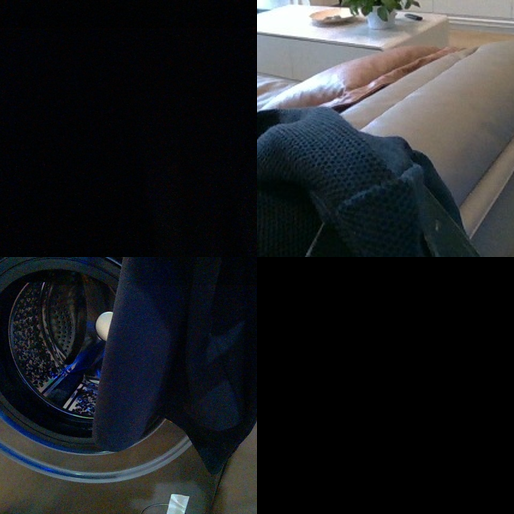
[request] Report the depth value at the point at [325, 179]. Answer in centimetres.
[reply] Approx. 7.6 cm
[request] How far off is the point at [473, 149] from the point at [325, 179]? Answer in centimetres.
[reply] Approx. 69.0 cm
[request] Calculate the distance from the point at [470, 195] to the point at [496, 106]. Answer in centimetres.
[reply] Approx. 20.7 cm
